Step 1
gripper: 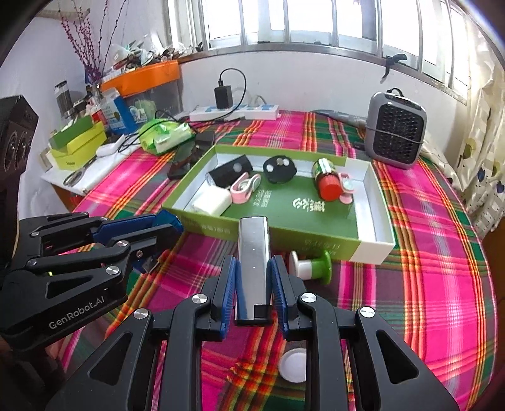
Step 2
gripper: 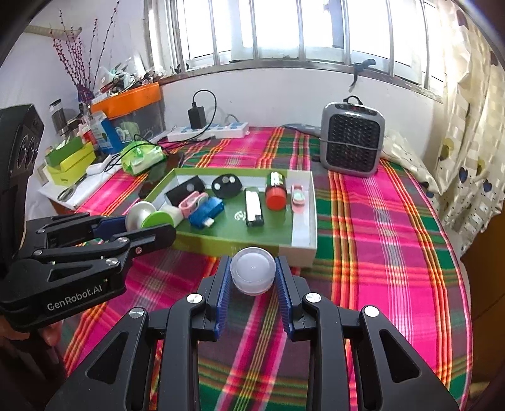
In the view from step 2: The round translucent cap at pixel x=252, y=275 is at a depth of 110 mm.
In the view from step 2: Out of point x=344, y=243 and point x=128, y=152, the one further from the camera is point x=128, y=152.
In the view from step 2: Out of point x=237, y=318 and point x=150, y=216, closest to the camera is point x=150, y=216.
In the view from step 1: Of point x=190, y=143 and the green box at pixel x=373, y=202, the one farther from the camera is point x=190, y=143.
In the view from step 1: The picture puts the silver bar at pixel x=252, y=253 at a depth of 122 mm.
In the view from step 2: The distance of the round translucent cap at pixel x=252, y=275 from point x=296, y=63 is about 575 mm.
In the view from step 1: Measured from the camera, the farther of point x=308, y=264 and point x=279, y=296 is point x=308, y=264.
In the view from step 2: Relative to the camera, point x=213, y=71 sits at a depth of 509 mm.
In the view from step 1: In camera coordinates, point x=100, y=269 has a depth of 69 mm.
